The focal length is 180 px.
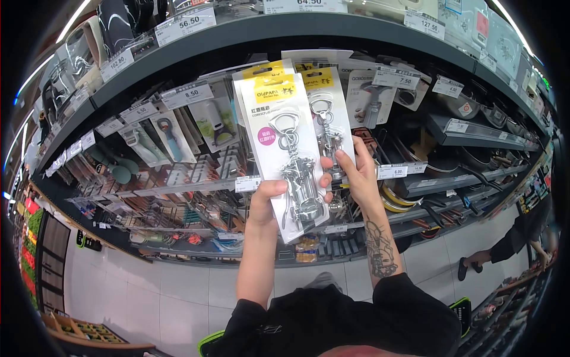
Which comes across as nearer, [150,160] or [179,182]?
[150,160]

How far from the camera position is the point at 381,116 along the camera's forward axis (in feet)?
1.385

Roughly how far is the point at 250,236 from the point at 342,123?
258 mm

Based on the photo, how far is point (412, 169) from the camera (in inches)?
18.12

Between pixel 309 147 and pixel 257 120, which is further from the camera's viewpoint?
pixel 309 147

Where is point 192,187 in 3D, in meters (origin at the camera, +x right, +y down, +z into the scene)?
(-0.271, 0.019, 0.488)

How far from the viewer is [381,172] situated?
1.489 ft

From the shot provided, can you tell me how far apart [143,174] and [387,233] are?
0.864 metres

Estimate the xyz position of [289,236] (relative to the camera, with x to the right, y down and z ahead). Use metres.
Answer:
(0.006, 0.080, 0.262)

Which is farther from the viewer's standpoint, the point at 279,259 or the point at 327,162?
the point at 279,259

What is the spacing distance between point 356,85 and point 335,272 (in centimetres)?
142.1

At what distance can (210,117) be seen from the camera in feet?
1.279

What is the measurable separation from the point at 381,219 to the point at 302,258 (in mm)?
1146

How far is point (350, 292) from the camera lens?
126.9 cm

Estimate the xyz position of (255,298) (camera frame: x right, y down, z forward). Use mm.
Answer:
(-66, 251, 332)

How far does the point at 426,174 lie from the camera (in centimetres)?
54.7

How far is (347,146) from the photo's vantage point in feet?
1.047

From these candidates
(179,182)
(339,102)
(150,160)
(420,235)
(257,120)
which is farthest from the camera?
(420,235)

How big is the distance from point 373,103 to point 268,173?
30.8cm

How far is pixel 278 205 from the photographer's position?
0.823 feet

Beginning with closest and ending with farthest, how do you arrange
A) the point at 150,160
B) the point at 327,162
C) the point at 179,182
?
the point at 327,162
the point at 150,160
the point at 179,182

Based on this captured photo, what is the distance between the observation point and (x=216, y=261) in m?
1.347

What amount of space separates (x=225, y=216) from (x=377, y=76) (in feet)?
2.952
